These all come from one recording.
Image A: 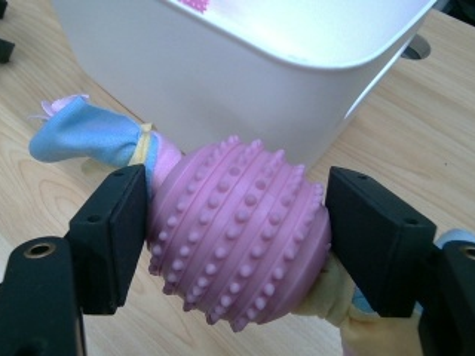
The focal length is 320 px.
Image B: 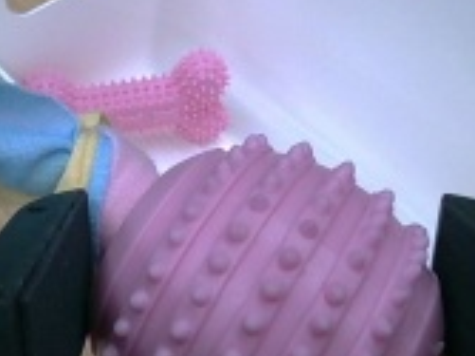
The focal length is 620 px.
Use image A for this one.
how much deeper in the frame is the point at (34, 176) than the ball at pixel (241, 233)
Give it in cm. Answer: 16.6 cm.
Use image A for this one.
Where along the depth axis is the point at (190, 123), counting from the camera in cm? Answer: 22.3 cm.
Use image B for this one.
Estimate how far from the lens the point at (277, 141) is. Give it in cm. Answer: 38.2 cm.
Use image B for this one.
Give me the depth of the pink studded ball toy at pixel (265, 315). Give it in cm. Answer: 8.4 cm.
